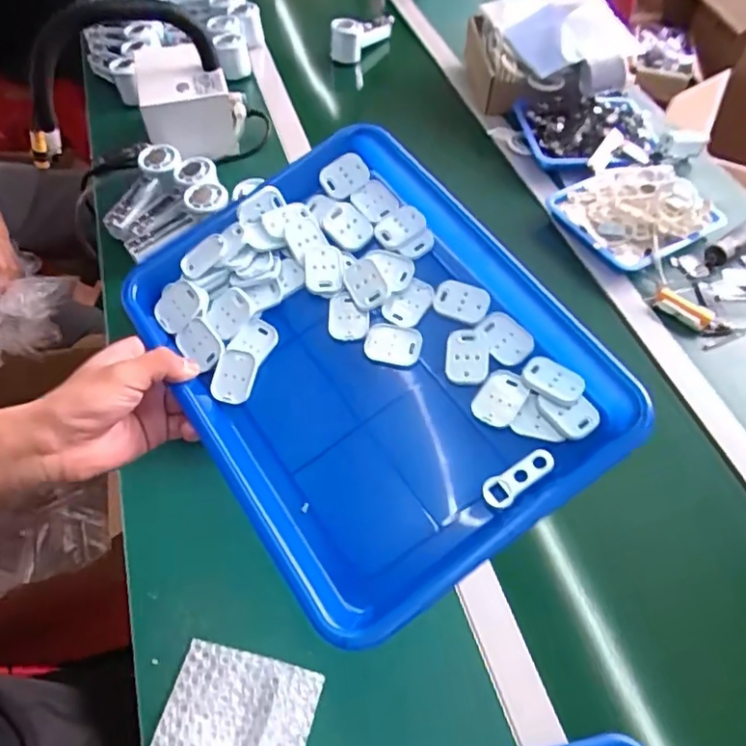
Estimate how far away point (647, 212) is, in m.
0.835
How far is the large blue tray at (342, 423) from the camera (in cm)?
42.5
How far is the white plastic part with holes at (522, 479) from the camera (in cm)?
38.0
